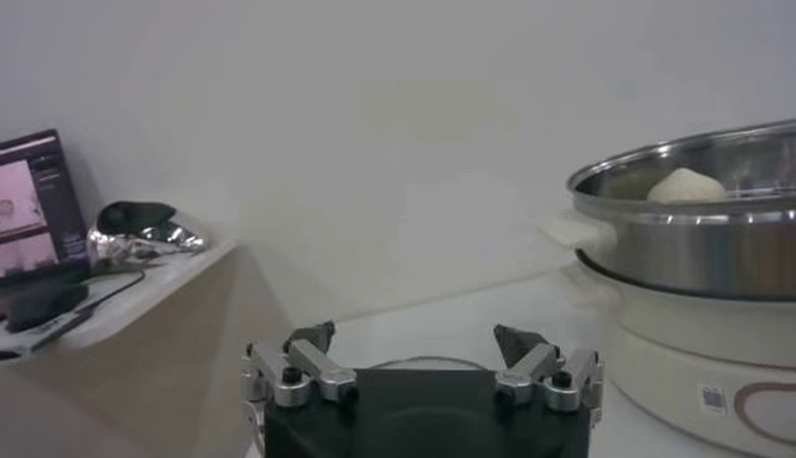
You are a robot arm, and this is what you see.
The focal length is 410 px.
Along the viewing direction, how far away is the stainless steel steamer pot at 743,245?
27 centimeters
